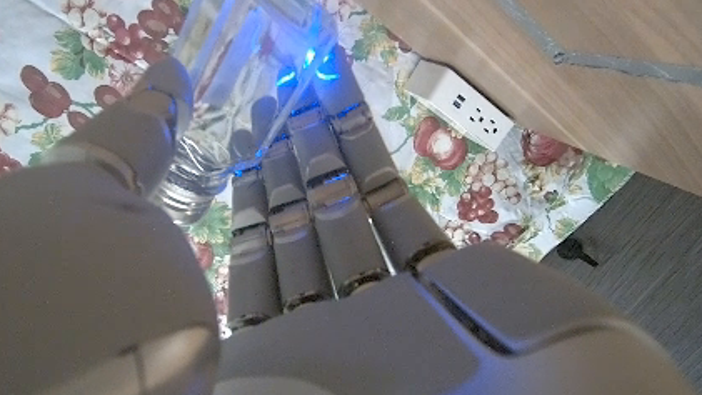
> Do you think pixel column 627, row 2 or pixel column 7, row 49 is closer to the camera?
Pixel column 627, row 2.
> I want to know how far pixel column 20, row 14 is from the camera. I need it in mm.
352 millimeters.
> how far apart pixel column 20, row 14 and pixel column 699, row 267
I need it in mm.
1902 millimeters.
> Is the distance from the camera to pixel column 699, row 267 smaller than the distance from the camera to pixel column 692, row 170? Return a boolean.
False
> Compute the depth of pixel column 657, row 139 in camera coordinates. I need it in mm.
319 millimeters.
